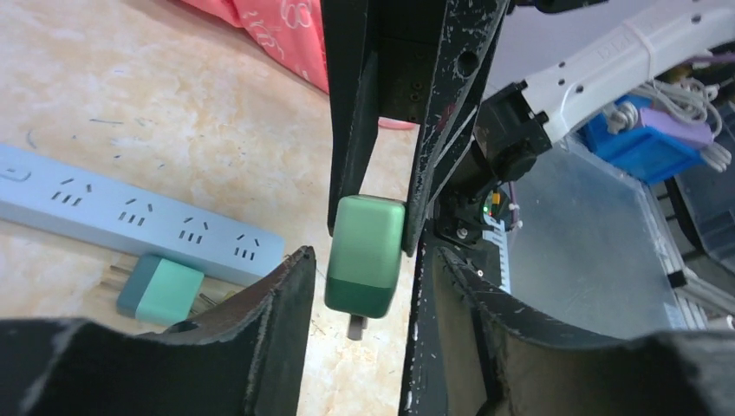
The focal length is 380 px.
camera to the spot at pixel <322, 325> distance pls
333mm
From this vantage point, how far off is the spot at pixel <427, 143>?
148mm
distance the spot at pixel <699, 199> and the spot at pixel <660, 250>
312mm
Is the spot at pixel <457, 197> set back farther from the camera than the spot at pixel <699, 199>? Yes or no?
no
